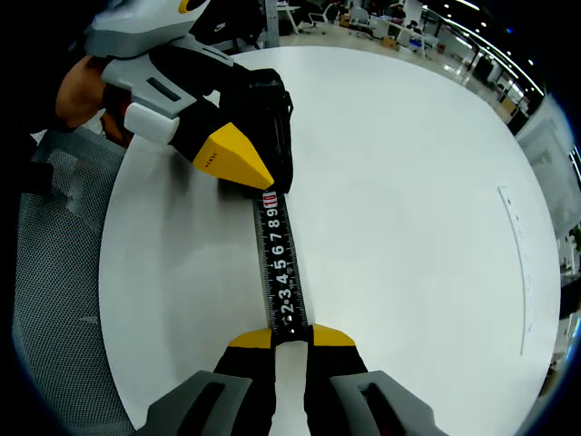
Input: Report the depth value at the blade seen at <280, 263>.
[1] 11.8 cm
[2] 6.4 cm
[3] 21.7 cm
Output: 1
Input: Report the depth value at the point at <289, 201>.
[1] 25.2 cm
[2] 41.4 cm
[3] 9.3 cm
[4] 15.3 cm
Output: 4
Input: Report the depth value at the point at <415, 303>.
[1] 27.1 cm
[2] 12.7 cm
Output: 2
